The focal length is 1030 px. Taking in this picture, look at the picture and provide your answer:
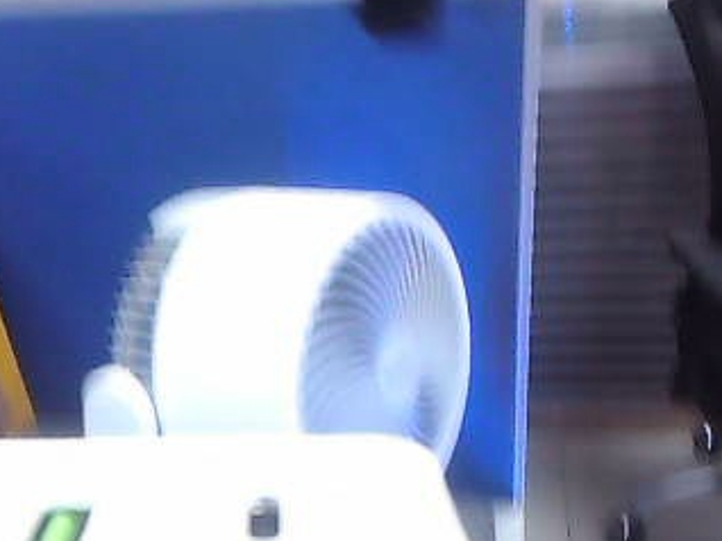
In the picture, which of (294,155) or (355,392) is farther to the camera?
(294,155)

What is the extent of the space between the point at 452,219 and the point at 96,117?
297 mm

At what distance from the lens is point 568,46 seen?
84.76 inches

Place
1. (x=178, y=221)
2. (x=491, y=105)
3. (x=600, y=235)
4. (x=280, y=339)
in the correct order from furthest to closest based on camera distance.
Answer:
(x=600, y=235)
(x=491, y=105)
(x=178, y=221)
(x=280, y=339)

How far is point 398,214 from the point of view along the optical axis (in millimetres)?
599

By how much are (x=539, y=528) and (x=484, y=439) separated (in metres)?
1.337

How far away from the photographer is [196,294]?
56.5 centimetres

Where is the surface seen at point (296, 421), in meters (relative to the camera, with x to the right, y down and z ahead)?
(-0.033, 0.078, 0.530)

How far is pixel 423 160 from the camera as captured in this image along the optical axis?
803 millimetres

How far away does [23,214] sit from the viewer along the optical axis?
2.874 ft

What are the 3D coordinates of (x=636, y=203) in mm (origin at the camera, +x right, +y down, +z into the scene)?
(586, -139, 2271)

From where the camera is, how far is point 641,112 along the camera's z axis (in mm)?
2184

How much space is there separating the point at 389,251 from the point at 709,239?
1.373 metres

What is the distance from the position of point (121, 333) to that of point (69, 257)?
301 millimetres

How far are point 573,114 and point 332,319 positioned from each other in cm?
173.8

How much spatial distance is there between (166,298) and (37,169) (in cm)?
34.3

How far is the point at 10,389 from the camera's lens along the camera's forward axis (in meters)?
0.898

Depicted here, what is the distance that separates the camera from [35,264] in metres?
0.892

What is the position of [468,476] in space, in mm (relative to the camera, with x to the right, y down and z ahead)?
(96, 183, 912)

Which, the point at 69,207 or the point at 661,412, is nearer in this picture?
the point at 69,207

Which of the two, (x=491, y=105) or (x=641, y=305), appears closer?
(x=491, y=105)

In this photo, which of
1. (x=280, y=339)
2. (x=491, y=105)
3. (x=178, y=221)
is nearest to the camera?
(x=280, y=339)

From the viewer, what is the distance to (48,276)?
894mm
